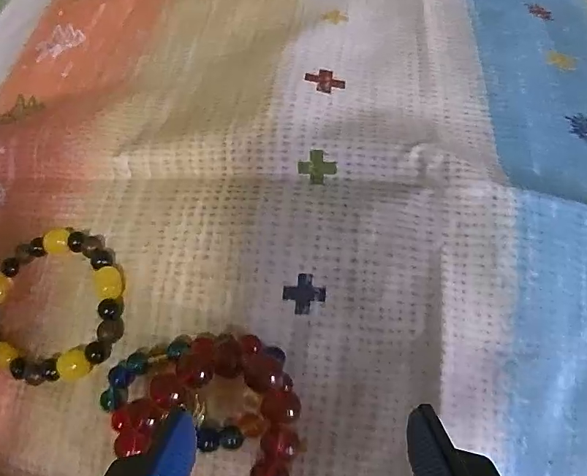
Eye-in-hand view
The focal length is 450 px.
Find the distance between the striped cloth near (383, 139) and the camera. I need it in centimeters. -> approx. 19.7cm
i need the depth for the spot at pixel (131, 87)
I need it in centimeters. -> approx. 23.6cm
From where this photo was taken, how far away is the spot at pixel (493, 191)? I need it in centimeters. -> approx. 17.7cm
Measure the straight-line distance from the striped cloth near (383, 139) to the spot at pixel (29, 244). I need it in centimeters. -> approx. 17.3cm
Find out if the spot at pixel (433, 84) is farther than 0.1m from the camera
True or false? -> true
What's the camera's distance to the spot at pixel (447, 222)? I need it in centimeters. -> approx. 17.7cm
